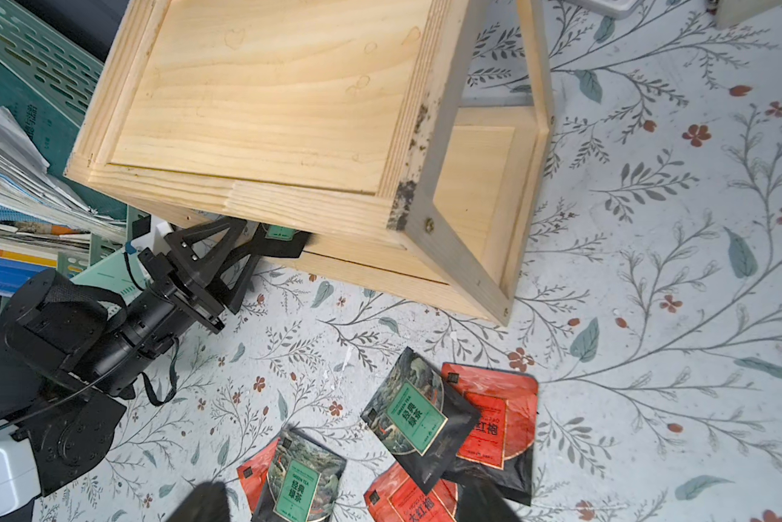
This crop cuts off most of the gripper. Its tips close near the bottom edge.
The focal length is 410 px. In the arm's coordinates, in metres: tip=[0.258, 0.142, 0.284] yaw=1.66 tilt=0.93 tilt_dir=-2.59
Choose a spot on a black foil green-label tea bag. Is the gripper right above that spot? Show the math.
Black foil green-label tea bag: at (419, 413)
Spot straight below the gripper: (527, 452)
Offset right in the image ≈ -0.086 m
Offset up in the image ≈ 0.027 m
Image right, in the arm's axes = (cos(yaw), sin(yaw)) = (cos(1.66), sin(1.66)) = (-0.089, 0.996)
Image up, in the arm's axes = (-sin(yaw), cos(yaw)) = (-0.996, -0.089)
Move = offset right × image right + offset up × image up = -0.086 × (-0.089, 0.996) + 0.027 × (-0.996, -0.089) = (-0.019, -0.088) m
Goal = tip + move = (0.258, 0.142) + (-0.019, -0.088) = (0.239, 0.054) m
Length of the move = √((-0.019)² + (-0.088)²) = 0.090 m
Lined up (within 0.02 m)? 0.090 ≥ 0.02, so no
